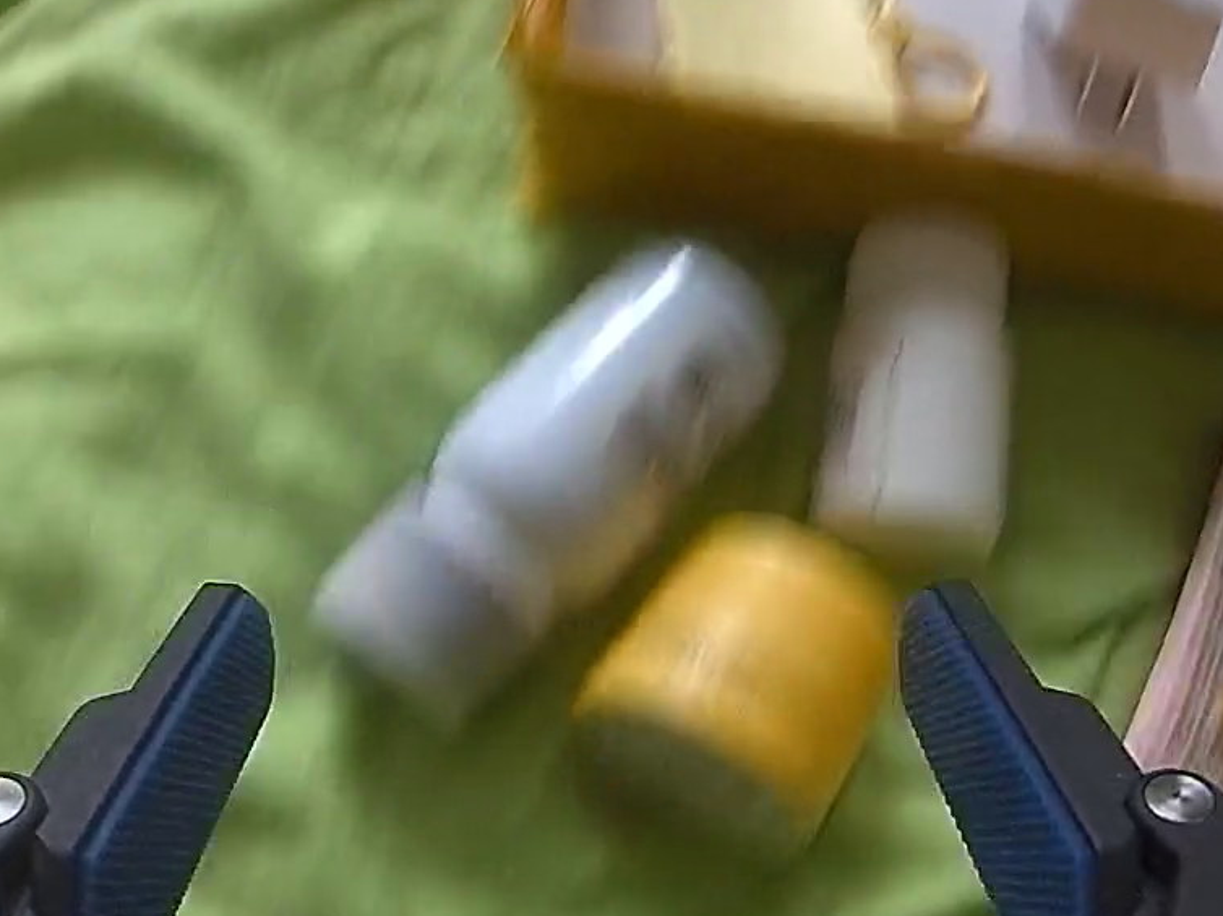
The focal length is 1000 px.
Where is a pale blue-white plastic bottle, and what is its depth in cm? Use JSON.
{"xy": [562, 475], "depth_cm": 13.9}
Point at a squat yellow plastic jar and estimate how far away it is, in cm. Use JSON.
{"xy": [735, 702], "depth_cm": 12.4}
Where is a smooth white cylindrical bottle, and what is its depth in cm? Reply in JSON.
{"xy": [918, 402], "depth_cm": 15.5}
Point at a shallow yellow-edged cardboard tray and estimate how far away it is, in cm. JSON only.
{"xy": [1040, 208], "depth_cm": 16.5}
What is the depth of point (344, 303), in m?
0.166
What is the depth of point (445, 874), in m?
0.128
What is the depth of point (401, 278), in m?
0.172
